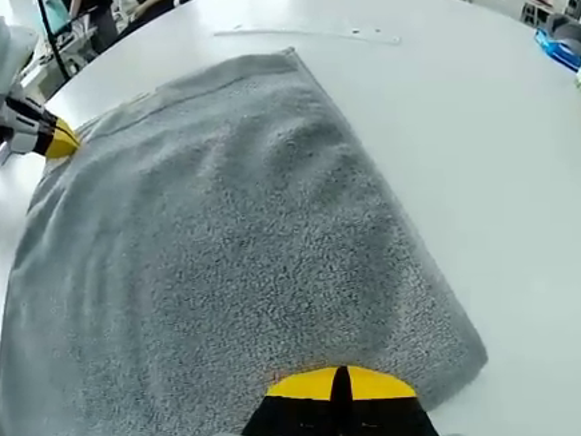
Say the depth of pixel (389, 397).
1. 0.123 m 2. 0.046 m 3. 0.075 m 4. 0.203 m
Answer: 3. 0.075 m
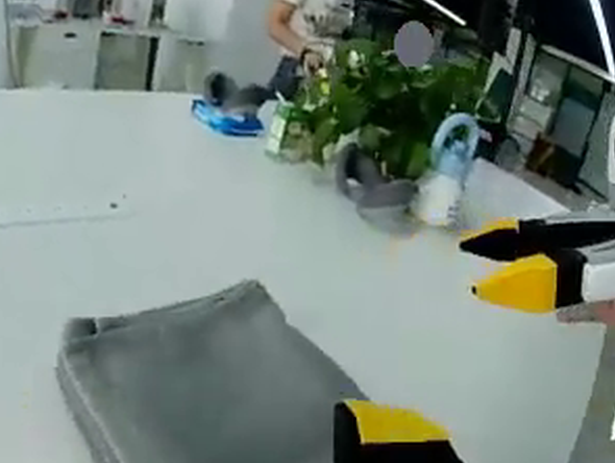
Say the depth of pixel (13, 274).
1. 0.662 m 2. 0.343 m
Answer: 2. 0.343 m
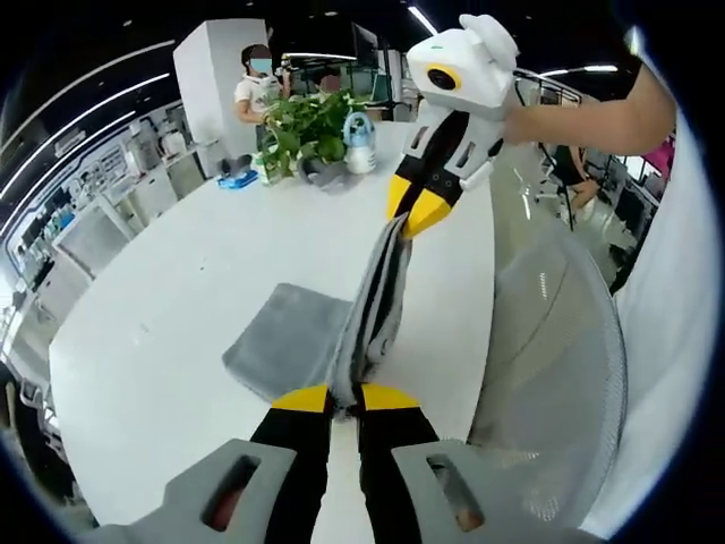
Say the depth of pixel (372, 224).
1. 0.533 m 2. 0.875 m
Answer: 1. 0.533 m
